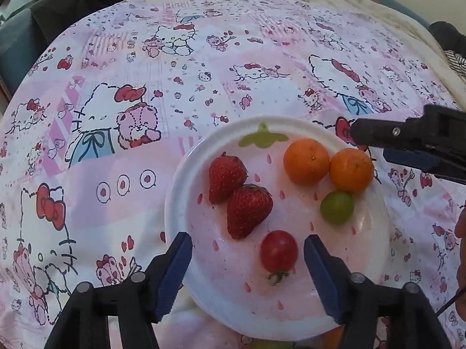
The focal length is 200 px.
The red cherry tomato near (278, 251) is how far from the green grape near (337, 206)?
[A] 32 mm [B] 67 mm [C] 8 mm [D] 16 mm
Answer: [B]
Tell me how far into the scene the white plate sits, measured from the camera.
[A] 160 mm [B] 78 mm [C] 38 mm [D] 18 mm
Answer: [A]
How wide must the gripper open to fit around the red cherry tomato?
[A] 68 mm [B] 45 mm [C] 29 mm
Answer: [C]
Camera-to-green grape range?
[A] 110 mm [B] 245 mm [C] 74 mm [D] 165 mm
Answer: [D]
